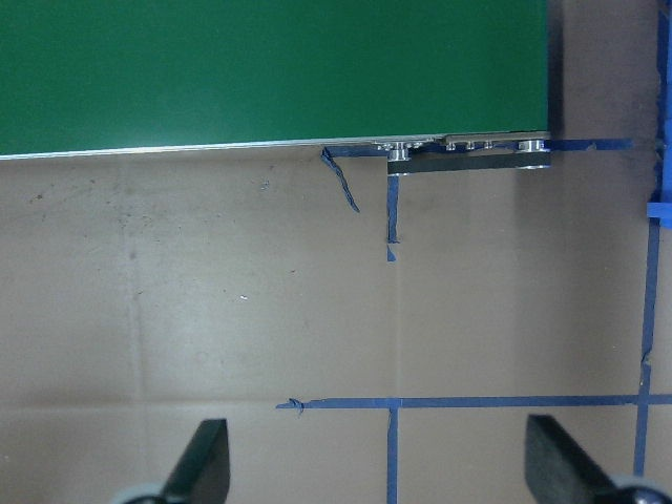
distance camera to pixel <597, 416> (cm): 47
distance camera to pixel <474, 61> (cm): 37
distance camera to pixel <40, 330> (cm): 47
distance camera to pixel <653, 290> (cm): 45
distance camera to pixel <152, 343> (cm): 47
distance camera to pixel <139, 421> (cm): 48
